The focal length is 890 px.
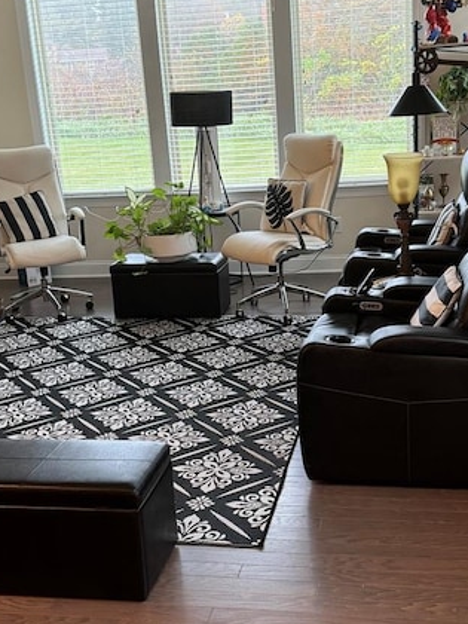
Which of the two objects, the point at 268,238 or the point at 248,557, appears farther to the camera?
the point at 268,238

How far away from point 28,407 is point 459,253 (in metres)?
2.24

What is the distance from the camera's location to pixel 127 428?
394cm

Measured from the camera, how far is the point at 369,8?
6.21 metres

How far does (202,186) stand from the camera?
6451 mm

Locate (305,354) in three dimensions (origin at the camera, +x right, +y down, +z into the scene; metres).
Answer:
(0.26, 0.15, 3.21)

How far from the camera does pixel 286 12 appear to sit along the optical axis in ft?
20.7

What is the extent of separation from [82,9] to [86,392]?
351 cm

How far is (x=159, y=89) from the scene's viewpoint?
21.9 ft

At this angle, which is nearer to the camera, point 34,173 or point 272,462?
point 272,462

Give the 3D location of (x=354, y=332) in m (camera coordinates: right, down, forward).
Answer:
(0.50, 0.08, 3.70)

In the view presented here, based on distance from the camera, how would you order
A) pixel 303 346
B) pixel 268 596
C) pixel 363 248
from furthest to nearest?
pixel 363 248 → pixel 303 346 → pixel 268 596

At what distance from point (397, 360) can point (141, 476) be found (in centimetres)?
101

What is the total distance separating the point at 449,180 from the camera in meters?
6.40

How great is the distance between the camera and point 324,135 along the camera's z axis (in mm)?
6051

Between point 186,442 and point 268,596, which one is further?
point 186,442

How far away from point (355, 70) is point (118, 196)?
6.69 feet

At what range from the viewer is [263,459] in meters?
3.55

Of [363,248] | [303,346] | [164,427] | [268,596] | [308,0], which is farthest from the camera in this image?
[308,0]

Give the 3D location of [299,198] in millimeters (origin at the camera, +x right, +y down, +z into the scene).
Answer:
(439, -761, 5971)

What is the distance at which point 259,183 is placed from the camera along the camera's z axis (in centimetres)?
671

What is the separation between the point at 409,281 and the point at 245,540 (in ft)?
4.83

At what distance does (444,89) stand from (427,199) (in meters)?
0.74
